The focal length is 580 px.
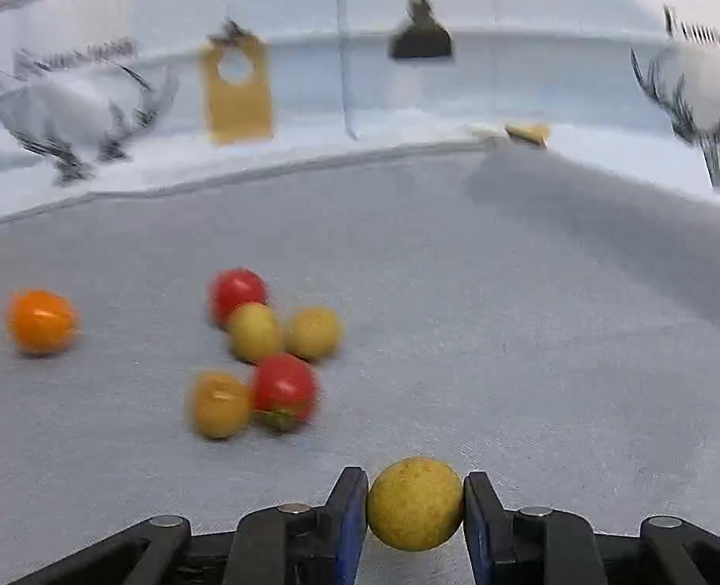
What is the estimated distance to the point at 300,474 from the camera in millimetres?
219

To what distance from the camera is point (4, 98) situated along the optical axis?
476 mm

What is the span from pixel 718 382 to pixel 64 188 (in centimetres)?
51.1

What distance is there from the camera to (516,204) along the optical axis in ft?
1.280

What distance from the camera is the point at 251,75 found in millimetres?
499

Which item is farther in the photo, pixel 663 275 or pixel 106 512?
pixel 663 275

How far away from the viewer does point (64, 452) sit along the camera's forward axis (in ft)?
0.746

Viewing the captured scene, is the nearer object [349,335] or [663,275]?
[349,335]

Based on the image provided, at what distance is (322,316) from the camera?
0.278m

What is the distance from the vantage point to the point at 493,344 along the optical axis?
28.2cm

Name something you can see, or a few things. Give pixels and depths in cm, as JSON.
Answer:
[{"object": "yellow-green fruit", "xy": [413, 503], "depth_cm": 12.2}]

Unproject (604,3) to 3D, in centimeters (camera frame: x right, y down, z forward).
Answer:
(21.7, -27.4, 46.3)

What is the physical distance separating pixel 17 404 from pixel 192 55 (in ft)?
1.166

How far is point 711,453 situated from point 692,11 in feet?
1.538

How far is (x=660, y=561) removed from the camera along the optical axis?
0.072m

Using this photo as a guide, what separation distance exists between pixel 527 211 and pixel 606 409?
17.9cm

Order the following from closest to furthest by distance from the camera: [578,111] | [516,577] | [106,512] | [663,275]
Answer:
[516,577], [106,512], [663,275], [578,111]

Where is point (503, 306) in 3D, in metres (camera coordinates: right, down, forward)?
(0.077, 0.007, 0.308)
